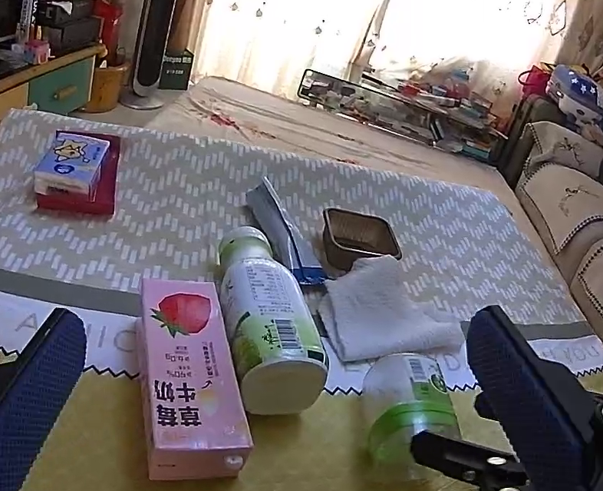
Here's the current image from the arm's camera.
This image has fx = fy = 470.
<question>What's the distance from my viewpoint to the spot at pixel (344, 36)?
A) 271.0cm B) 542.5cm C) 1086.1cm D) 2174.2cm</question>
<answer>A</answer>
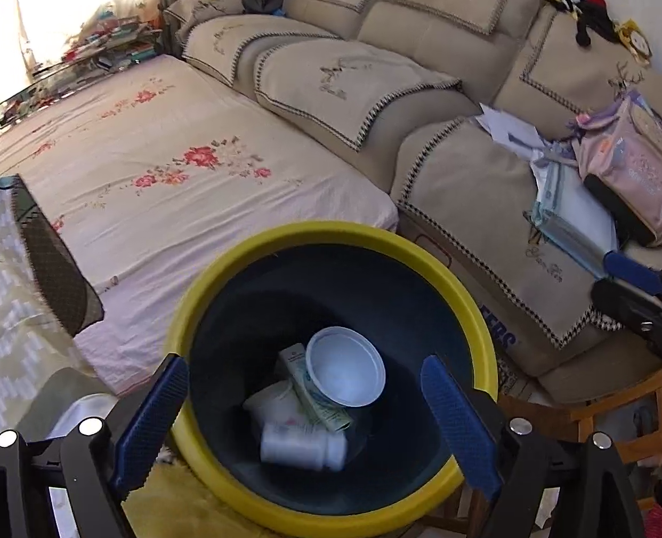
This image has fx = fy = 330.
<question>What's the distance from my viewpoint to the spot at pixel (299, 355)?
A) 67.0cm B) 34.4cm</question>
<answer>B</answer>
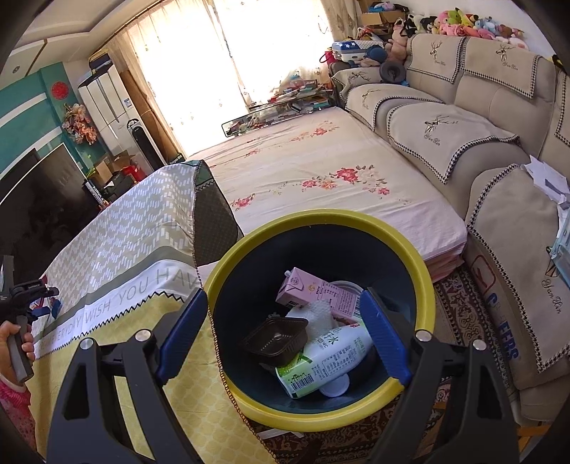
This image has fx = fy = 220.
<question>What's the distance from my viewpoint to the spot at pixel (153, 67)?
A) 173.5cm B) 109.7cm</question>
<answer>A</answer>
